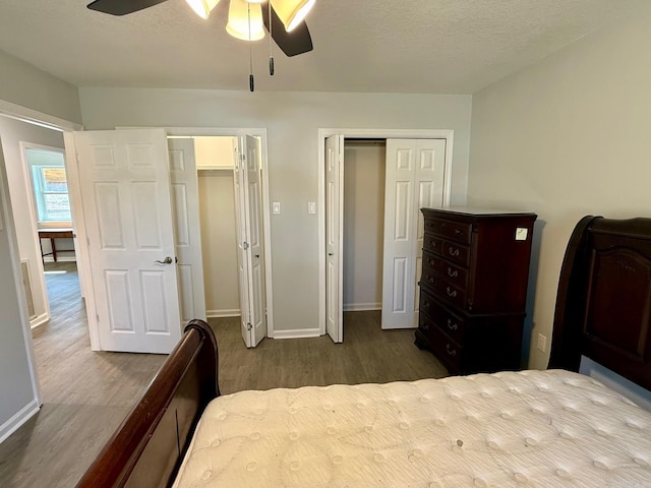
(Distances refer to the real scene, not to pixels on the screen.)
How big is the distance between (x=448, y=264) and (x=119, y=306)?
3.00m

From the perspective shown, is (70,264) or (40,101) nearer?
(40,101)

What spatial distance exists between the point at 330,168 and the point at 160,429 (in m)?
2.56

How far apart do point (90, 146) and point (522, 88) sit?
364cm

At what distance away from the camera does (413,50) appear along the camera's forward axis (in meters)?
2.14

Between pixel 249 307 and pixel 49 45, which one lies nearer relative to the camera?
pixel 49 45

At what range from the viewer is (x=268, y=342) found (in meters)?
3.28

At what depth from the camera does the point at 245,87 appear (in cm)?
289

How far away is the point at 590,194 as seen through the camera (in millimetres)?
1937

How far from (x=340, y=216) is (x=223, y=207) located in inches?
59.4

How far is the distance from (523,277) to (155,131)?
10.5ft

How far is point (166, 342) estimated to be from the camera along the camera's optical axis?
9.96 ft

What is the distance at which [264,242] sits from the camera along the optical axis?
321cm

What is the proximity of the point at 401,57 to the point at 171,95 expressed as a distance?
206 centimetres

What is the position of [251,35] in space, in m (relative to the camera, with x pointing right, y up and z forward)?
(-0.34, 0.96, 1.46)

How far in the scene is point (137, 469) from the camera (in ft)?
2.75

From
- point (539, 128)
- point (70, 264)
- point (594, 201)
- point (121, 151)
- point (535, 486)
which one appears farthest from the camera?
point (70, 264)

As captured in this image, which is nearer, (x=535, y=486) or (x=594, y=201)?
(x=535, y=486)

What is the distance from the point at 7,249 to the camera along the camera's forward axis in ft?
6.98

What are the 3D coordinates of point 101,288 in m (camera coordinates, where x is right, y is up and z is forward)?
(-2.11, -0.42, 2.98)

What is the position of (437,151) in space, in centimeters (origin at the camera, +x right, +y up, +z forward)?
(116, 95, 328)

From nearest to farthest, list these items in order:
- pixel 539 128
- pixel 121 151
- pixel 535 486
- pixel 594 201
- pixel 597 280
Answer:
1. pixel 535 486
2. pixel 597 280
3. pixel 594 201
4. pixel 539 128
5. pixel 121 151

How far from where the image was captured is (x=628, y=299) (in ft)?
4.79
